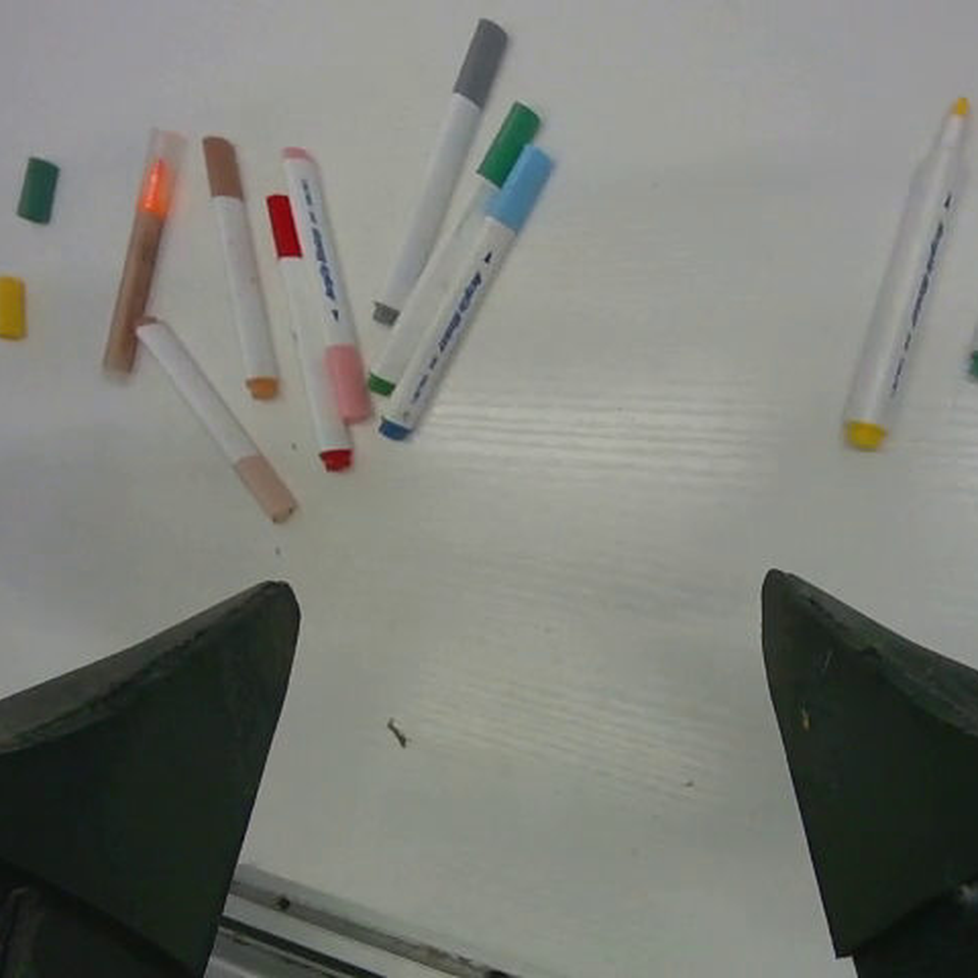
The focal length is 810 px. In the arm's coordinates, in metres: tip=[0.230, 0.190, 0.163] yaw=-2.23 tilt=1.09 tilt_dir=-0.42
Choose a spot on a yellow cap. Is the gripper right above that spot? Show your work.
Yellow cap: at (9, 290)
Going straight down, the gripper lands at: (709, 609)
Gap right in the picture ~ -0.344 m
Gap up in the picture ~ 0.167 m
Picture right, in the arm's axes = (cos(yaw), sin(yaw)) = (cos(-2.23), sin(-2.23)) = (-0.612, -0.790)
Picture up, in the arm's axes = (-sin(yaw), cos(yaw)) = (0.790, -0.612)
Move = gap right * picture right + gap up * picture up = -0.344 * (-0.612, -0.790) + 0.167 * (0.790, -0.612) = (0.342, 0.170) m
New position = tip + move = (0.230, 0.190) + (0.342, 0.170) = (0.572, 0.360) m
Distance to move = sqrt(0.342**2 + 0.170**2) = 0.382 m
Lined up (within 0.02 m)? 0.382 >= 0.02, so no
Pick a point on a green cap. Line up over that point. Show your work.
Green cap: at (520, 127)
Going straight down, the gripper lands at: (709, 609)
Gap right in the picture ~ -0.057 m
Gap up in the picture ~ 0.180 m
Picture right, in the arm's axes = (cos(yaw), sin(yaw)) = (cos(-2.23), sin(-2.23)) = (-0.612, -0.790)
Picture up, in the arm's axes = (-sin(yaw), cos(yaw)) = (0.790, -0.612)
Move = gap right * picture right + gap up * picture up = -0.057 * (-0.612, -0.790) + 0.180 * (0.790, -0.612) = (0.177, -0.065) m
New position = tip + move = (0.230, 0.190) + (0.177, -0.065) = (0.407, 0.125) m
Distance to move = sqrt(0.177**2 + (-0.065)**2) = 0.189 m
Lined up already (within 0.02 m)? 0.189 >= 0.02, so no
